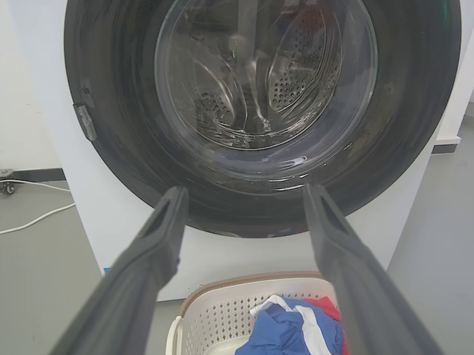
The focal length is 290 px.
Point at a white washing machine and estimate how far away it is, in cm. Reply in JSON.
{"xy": [246, 82], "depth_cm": 45.0}
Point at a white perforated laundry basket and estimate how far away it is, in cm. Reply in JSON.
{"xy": [211, 327], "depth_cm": 53.9}
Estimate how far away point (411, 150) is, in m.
0.430
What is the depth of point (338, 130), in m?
0.475
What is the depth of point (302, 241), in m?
0.578
